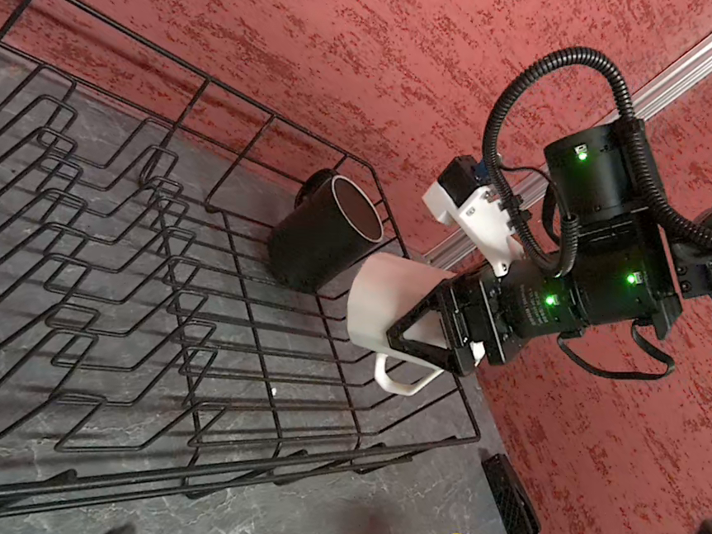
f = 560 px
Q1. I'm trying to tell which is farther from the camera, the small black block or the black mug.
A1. the small black block

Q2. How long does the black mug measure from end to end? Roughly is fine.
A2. 0.13 m

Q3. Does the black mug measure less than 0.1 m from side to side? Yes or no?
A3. yes

